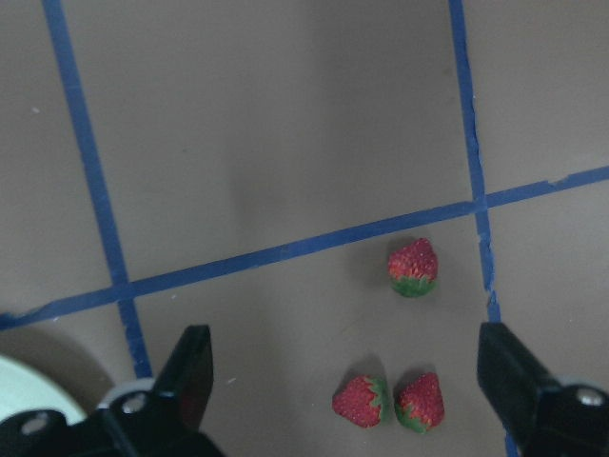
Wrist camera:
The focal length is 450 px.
which direction should the robot hand go, and how much, to face the strawberry at 363,404 straight on
Answer in a sentence.
To face the strawberry at 363,404 head-on, the hand should translate 1.8 cm right and 9.4 cm down.
In the gripper's camera frame: up or down to point at the plate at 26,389? Answer in a sentence.
To line up on the plate, the camera view shows the gripper should go down.
Need the left-right offset of the plate wrt the fingertips. Answer in a sentence.
The lateral offset of the plate from the gripper fingertips is 17.4 cm left.
